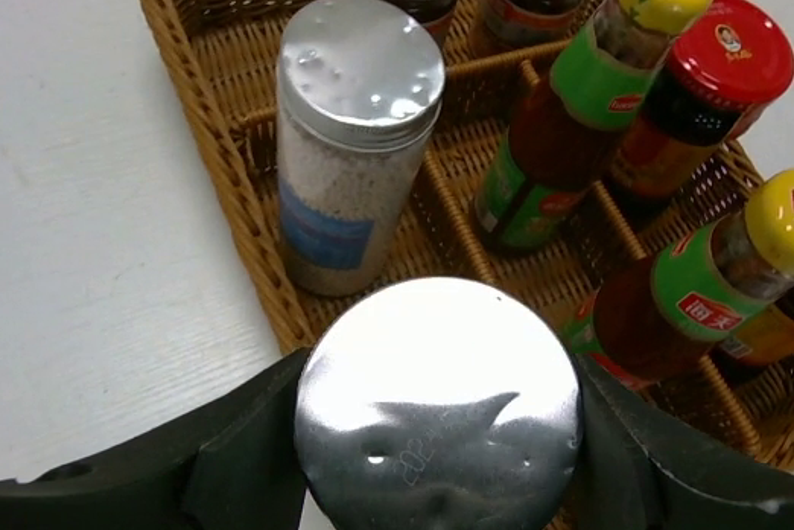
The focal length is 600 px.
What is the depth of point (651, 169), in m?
0.326
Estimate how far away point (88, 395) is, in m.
0.290
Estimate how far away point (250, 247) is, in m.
0.272
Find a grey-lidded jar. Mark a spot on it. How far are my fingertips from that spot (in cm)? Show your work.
Where the fingertips would meet: at (441, 365), depth ≈ 14.9 cm
Grey-lidded jar: at (361, 70), depth ≈ 20.1 cm
Ahead = object depth - fingertip depth = 20.1 - 14.9 = 5.2 cm
Right of the fingertips ≈ -2.9 cm
Down from the fingertips ≈ -9.3 cm
Total distance = sqrt(ahead^2 + right^2 + down^2) = sqrt(5.2^2 + (-2.9)^2 + (-9.3)^2) = 11.0 cm
